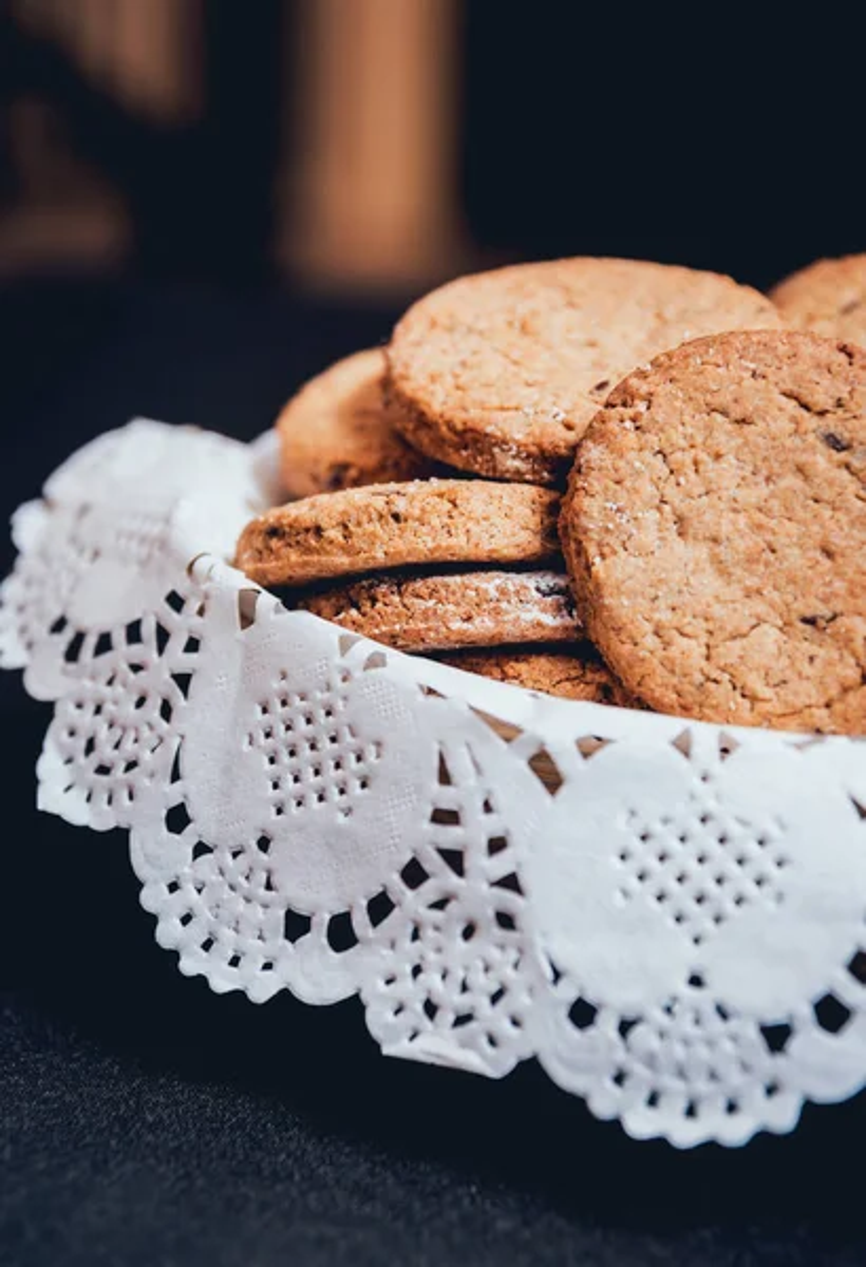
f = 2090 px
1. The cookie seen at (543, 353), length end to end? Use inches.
2.4 inches
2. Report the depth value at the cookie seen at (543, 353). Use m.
0.336 meters
